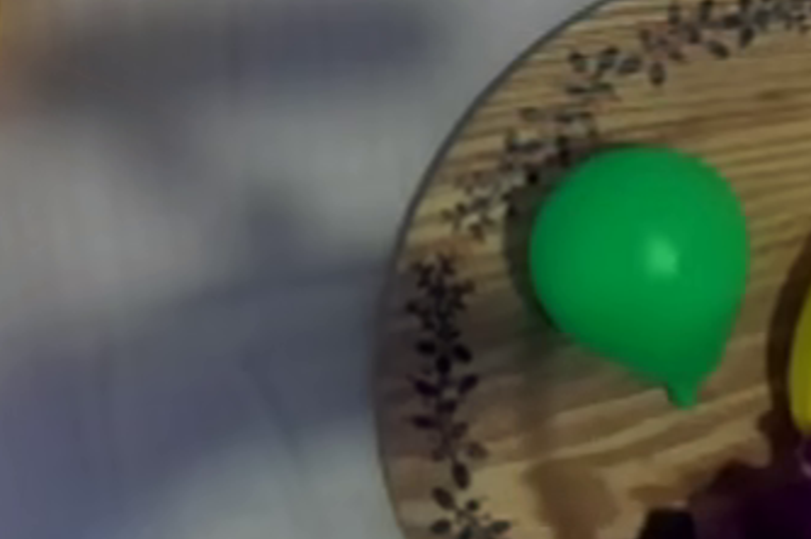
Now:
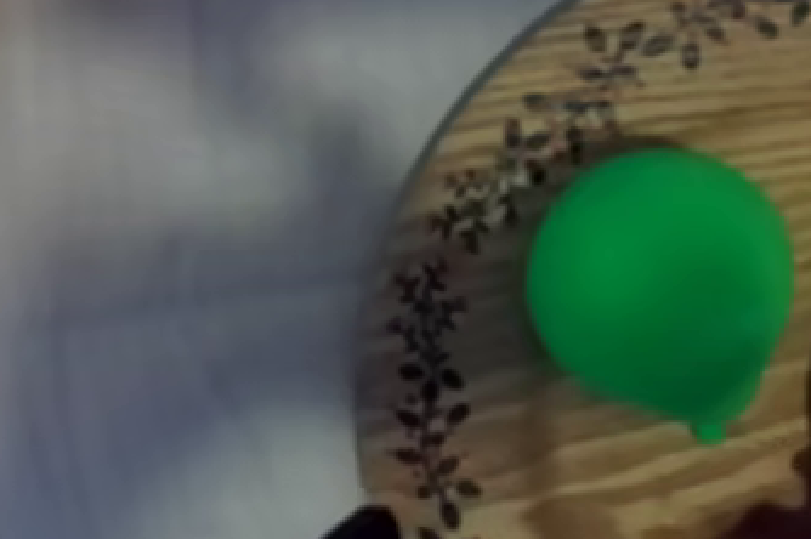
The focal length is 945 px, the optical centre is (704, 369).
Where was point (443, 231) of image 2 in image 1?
[454, 225]
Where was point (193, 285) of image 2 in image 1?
[232, 277]
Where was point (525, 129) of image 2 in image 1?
[522, 137]
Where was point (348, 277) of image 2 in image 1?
[370, 268]
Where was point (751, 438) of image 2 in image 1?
[720, 403]
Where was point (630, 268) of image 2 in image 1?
[616, 238]
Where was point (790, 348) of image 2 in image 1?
[749, 322]
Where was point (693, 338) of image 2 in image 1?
[669, 297]
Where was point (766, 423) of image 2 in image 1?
[732, 389]
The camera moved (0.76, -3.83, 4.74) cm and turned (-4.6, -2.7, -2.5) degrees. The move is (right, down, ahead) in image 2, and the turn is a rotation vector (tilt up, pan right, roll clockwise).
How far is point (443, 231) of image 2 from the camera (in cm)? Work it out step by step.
Match in image 1: (454, 225)
Lens distortion: too large to triangulate
Depth by eye ~ 26.7 cm
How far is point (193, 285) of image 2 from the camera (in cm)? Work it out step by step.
Match in image 1: (232, 277)
Lens distortion: too large to triangulate
Depth by eye ~ 26.2 cm
